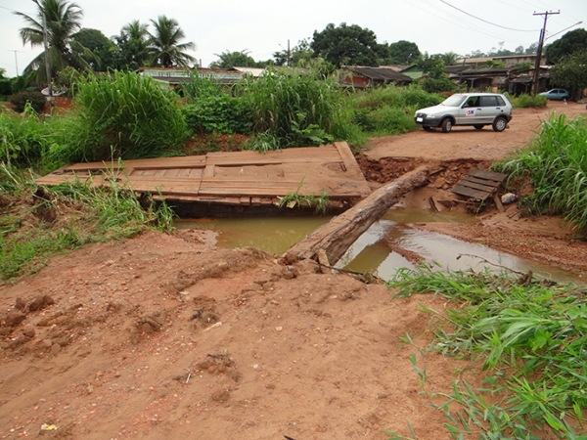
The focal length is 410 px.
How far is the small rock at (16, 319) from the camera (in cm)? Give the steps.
Edge pixels: (5, 318), (25, 318)
Physical size ≈ 15.3 cm
Apparent size = 25 - 5 = 20 px
Distance = focal length * physical size / apparent size = 410 * 15.3 / 20 = 313.6 cm
